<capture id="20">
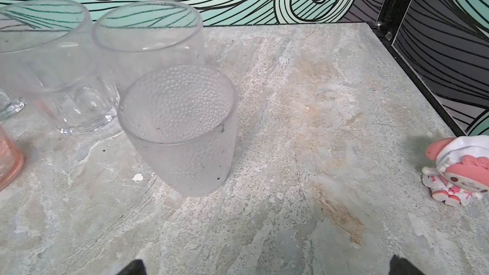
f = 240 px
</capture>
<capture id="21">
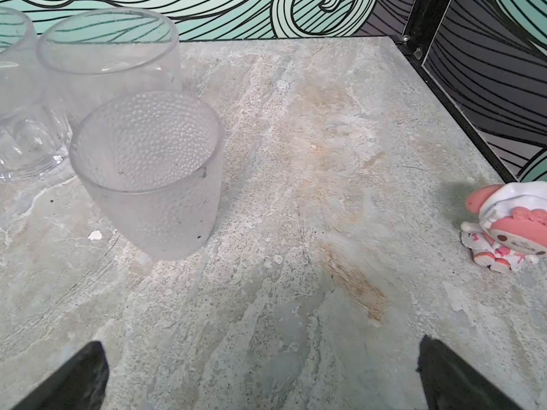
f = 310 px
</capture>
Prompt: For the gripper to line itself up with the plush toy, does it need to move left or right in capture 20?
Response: Right.

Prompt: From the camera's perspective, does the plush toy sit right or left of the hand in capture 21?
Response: Right.

